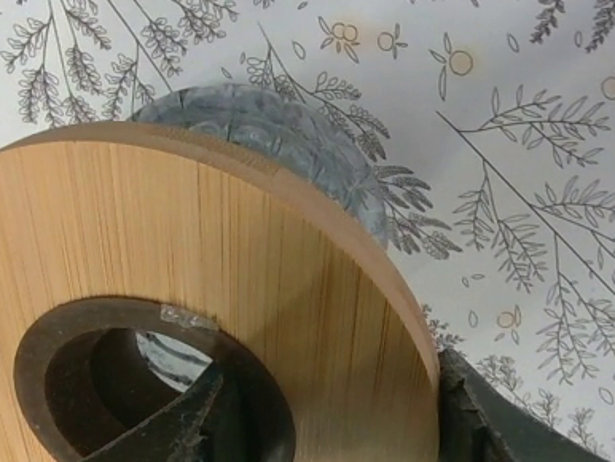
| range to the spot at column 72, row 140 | 109 mm |
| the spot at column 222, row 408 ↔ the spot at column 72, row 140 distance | 52 mm |
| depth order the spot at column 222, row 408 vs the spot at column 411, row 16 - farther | The spot at column 411, row 16 |
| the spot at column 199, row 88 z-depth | 234 mm |
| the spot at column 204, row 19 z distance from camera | 225 mm |
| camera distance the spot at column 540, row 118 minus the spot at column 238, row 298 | 114 mm |
